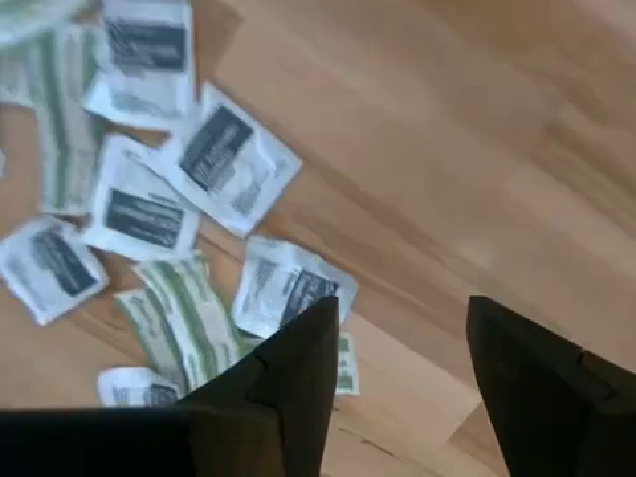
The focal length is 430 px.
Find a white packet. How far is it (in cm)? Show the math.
Pixel: (49, 269)
Edges: (21, 226), (75, 306)
Size in the image = sqrt((75 - 21)**2 + (306 - 226)**2) = 97 px
Actual size ~ 4.8 cm
Depth = focal length * actual size / size in the image = 430 * 4.8 / 97 = 21.3 cm
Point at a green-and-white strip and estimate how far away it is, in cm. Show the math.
Pixel: (64, 60)
Edges: (63, 28), (71, 213)
Size in the image = sqrt((71 - 63)**2 + (213 - 28)**2) = 185 px
Actual size ~ 8.5 cm
Depth = focal length * actual size / size in the image = 430 * 8.5 / 185 = 19.8 cm
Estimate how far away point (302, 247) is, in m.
0.204
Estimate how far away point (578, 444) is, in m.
0.060
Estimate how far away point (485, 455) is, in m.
0.219
